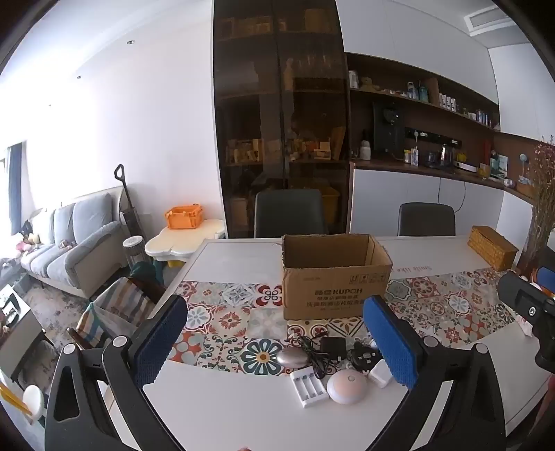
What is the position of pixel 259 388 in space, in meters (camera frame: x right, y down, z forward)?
(-0.029, 0.276, 0.315)

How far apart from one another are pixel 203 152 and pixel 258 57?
35.33 inches

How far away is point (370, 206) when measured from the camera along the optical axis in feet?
3.979

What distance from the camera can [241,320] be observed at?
47.5cm

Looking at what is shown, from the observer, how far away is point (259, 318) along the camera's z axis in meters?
0.479

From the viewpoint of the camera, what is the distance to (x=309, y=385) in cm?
30.8

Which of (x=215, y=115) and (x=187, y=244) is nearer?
(x=215, y=115)

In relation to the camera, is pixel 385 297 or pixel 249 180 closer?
pixel 385 297

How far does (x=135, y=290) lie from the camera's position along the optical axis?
0.531 metres

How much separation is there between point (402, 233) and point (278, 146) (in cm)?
89.1

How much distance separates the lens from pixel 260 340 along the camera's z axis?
0.421 meters

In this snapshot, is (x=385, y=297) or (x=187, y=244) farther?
(x=187, y=244)

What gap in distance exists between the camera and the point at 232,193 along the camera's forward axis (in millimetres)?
1423

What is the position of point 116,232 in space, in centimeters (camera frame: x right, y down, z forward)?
(-152.3, -2.9, 162.6)

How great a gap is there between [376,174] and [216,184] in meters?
1.233

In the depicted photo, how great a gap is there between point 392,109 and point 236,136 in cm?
117.5

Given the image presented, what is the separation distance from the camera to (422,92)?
1051 mm

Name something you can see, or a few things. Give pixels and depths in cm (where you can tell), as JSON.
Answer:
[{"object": "round pale pink light", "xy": [347, 387], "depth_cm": 27.3}, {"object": "white battery charger", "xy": [309, 387], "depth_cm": 30.5}, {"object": "open cardboard box", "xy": [335, 276], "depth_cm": 39.9}, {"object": "sofa", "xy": [69, 246]}, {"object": "white square adapter", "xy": [380, 373], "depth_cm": 29.0}]
